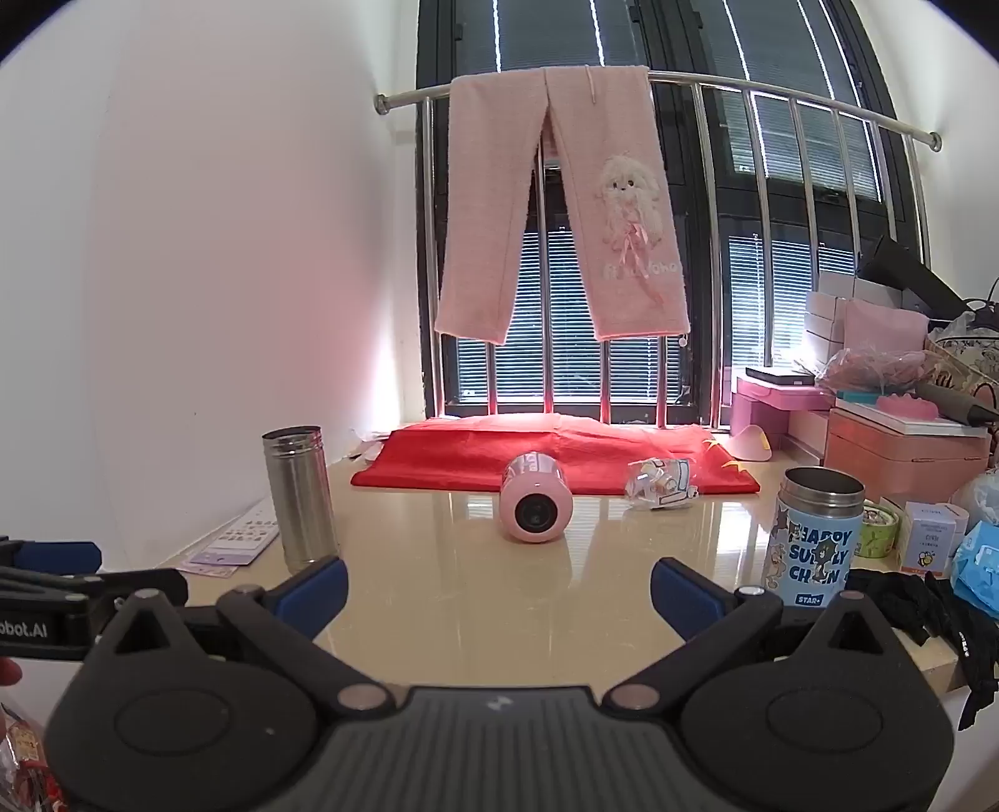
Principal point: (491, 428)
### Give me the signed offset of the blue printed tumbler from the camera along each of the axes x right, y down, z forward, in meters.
[0.238, 0.067, 0.291]

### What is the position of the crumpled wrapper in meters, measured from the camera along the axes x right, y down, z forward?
[0.198, 0.044, 0.557]

